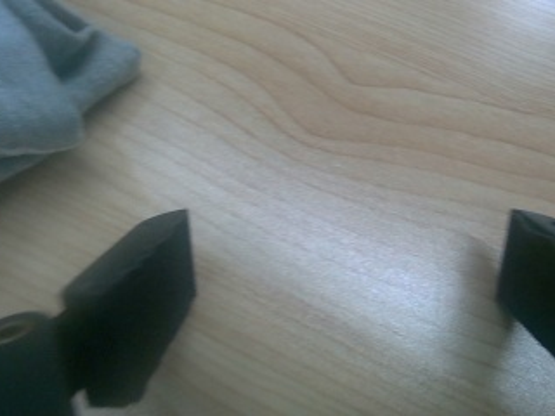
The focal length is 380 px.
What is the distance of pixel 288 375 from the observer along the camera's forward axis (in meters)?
0.09

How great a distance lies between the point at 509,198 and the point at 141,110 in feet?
0.40

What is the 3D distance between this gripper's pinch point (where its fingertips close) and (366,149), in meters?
0.03

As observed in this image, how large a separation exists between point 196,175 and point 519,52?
4.75 inches

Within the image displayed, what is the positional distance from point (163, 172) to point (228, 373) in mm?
63

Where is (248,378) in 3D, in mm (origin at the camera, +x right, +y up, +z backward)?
(-7, -43, -95)

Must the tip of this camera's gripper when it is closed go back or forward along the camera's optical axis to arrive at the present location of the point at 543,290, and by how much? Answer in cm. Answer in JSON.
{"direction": "back", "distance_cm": 4.2}

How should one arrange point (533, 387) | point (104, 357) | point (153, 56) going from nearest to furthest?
point (104, 357) < point (533, 387) < point (153, 56)

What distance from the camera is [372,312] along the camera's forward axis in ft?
0.32

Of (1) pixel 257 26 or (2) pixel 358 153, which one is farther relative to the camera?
(1) pixel 257 26

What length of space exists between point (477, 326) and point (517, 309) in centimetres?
1.6

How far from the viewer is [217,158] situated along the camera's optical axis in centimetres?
12.1

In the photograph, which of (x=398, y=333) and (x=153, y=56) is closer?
(x=398, y=333)

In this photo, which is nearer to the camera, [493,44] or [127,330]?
[127,330]

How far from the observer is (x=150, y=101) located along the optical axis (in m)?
0.13

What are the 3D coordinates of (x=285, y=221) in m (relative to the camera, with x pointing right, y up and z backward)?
(0.003, -0.004, -0.111)

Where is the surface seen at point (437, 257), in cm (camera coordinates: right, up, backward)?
(4.5, -1.4, -10.2)

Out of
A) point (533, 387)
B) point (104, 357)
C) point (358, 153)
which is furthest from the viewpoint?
point (358, 153)

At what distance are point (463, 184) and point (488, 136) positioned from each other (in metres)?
0.02

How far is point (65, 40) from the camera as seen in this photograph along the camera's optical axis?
4.79 inches

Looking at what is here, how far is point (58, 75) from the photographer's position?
12.5 cm

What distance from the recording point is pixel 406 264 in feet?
0.34

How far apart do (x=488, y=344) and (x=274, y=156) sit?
0.08 m

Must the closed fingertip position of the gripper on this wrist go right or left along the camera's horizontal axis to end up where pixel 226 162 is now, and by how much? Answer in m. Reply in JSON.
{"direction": "left", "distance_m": 0.035}

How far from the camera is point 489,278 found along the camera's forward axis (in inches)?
3.86

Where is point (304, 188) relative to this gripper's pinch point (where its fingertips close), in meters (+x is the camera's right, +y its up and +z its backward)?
(-0.011, 0.012, -0.003)

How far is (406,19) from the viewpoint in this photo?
13.7cm
